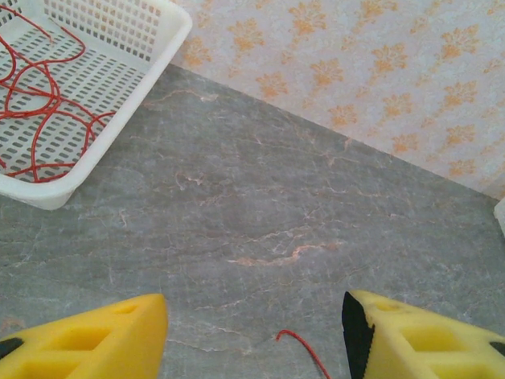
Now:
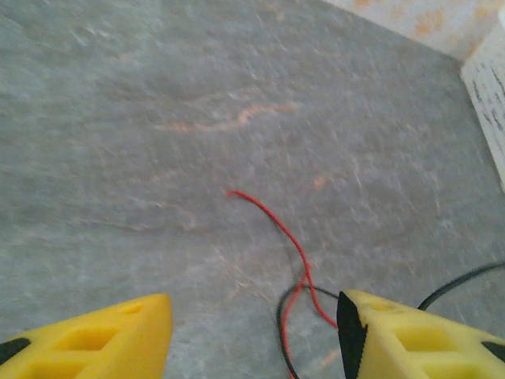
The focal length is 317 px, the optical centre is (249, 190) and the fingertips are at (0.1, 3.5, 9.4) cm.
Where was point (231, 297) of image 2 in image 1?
out of view
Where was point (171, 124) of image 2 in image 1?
[240, 258]
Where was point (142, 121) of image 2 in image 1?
[219, 255]
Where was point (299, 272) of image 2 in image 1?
out of view
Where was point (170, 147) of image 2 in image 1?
[237, 279]
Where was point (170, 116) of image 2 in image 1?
[239, 251]
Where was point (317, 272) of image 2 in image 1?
out of view
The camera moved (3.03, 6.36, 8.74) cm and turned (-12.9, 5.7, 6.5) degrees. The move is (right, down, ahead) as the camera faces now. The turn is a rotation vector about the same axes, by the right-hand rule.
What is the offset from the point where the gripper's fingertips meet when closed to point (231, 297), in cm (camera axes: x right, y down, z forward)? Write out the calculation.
Same point in image 1: out of view, so can't triangulate
Depth ≈ 27.2 cm
Right of the camera = (x - centre x) * depth / focal length = (231 - 249) * 27.2 / 317 = -1.5 cm
Down from the camera = (y - centre y) * depth / focal length = (297 - 190) * 27.2 / 317 = 9.2 cm
Offset = (right, down, depth) - fingertips = (-1.5, 9.2, 27.2) - (0.1, 3.5, 9.4) = (-1.6, 5.7, 17.8) cm
Between the fingers? no
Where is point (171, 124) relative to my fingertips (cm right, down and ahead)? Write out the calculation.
Same point in image 1: (240, 258)
Lens distortion: small
Without the rotation = (240, 258) rotated by (12.9, -5.7, -6.5) degrees = (212, 188)
Shift in y = 188 - 124 = 64 px
Pixels from centre = 188 - 190 = -2 px
Depth = (focal length * move down - pixels from centre * move ahead) / shift = (317 * 6.36 - (-2) * 8.74) / 64 = (2016.12 - (-17.48)) / 64 = 2033.6 / 64 = 31.8 cm
Right of the camera = (x - centre x) * depth / focal length = (171 - 249) * 31.8 / 317 = -7.8 cm
Down from the camera = (y - centre y) * depth / focal length = (124 - 190) * 31.8 / 317 = -6.6 cm
Offset = (right, down, depth) - fingertips = (-7.8, -6.6, 31.8) - (0.1, 3.5, 9.4) = (-7.9, -10.1, 22.4) cm
Between the fingers? no
